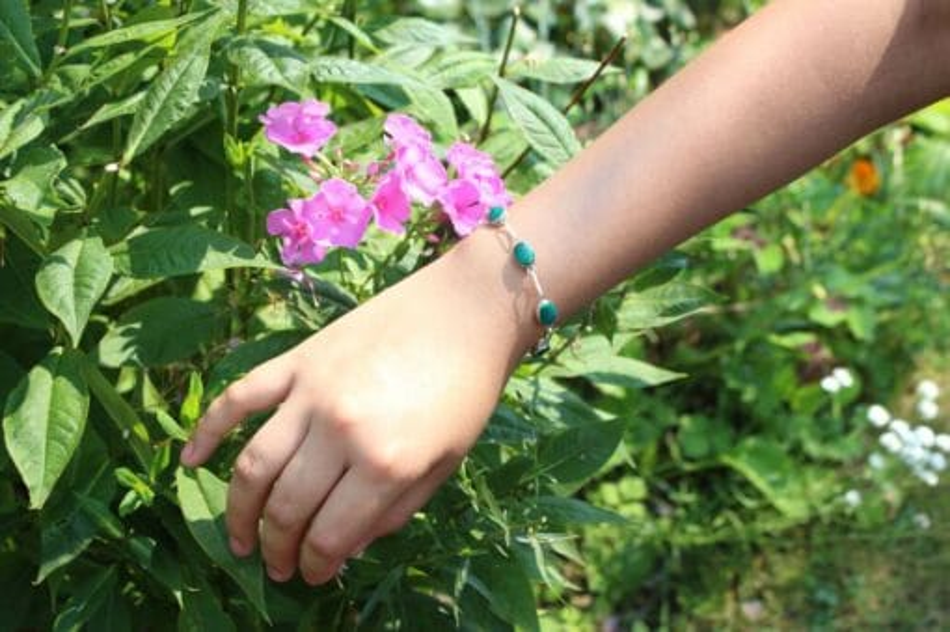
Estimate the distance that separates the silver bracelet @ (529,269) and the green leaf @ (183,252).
Around 18 centimeters.
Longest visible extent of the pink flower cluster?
I'd say 10 centimeters.
